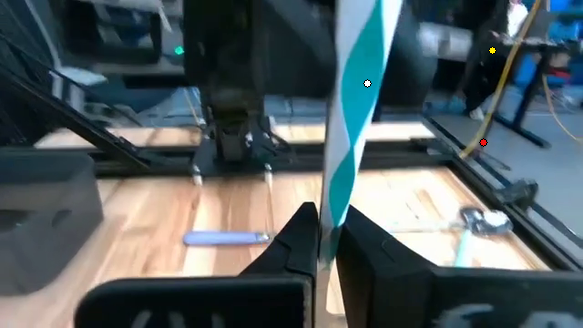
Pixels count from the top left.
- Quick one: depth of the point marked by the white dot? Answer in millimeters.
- Approximately 66 mm
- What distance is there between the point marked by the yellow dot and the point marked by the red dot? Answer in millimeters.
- Approximately 685 mm
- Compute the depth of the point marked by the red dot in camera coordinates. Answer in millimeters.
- Approximately 2288 mm
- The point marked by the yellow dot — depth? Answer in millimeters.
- Approximately 1986 mm
